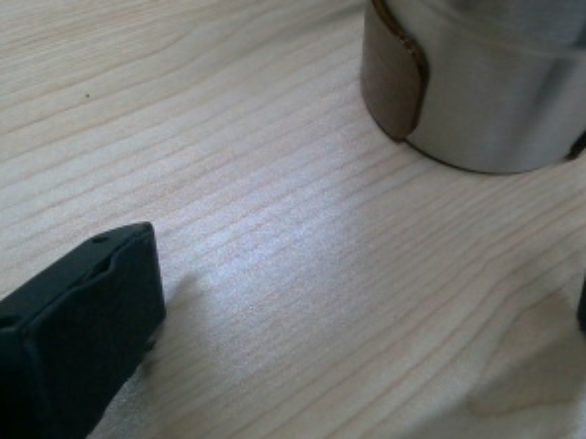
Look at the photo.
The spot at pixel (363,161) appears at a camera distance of 0.113 m.
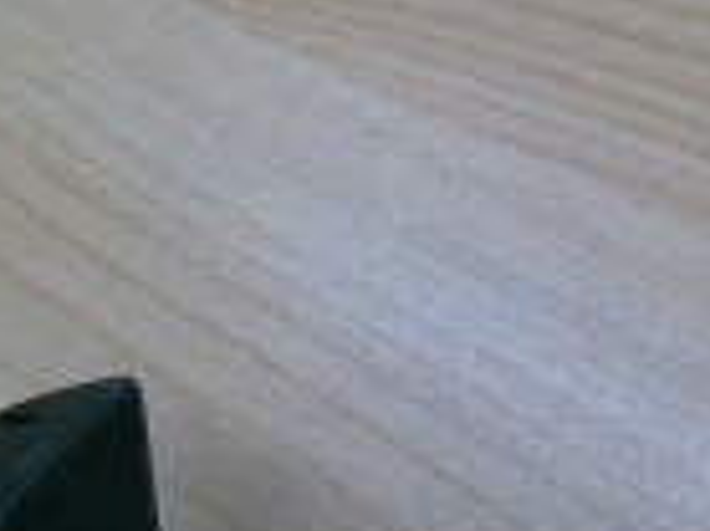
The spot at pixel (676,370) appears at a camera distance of 0.107 m.
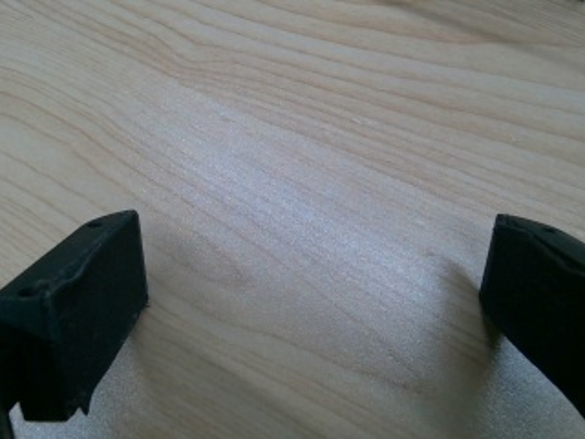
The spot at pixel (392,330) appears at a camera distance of 0.098 m.
